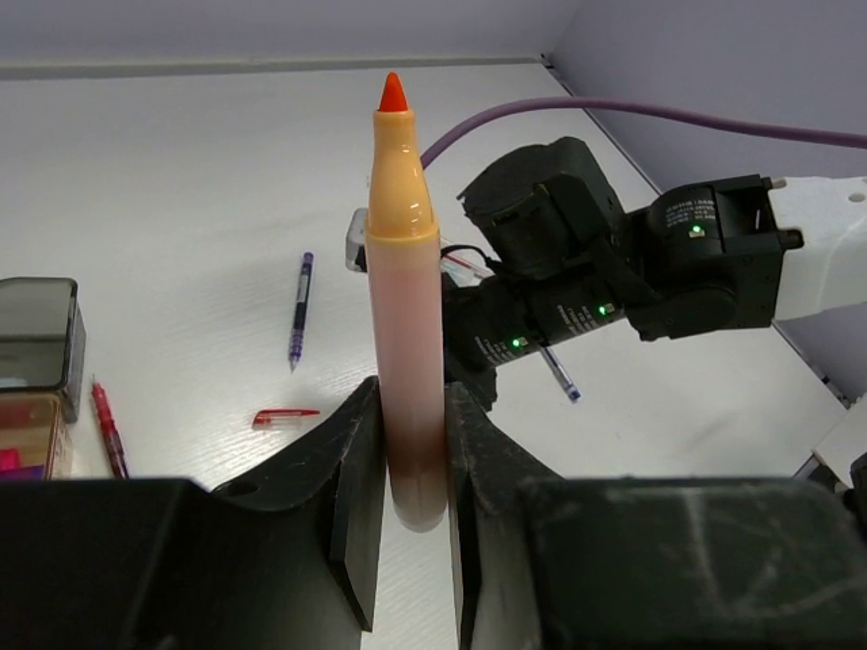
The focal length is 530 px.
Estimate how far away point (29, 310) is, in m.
0.34
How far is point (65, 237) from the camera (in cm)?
41.8
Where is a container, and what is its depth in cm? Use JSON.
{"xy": [39, 327], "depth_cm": 35.7}
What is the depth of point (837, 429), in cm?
65.4
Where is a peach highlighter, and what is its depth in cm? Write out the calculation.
Pixel: (408, 312)
Endpoints: (372, 303), (441, 300)
Span in the image = sqrt((441 - 372)**2 + (303 - 300)**2) = 69 px
Actual span ~ 1.4 cm
Distance = focal length * actual span / span in the image = 530 * 1.4 / 69 = 10.8 cm
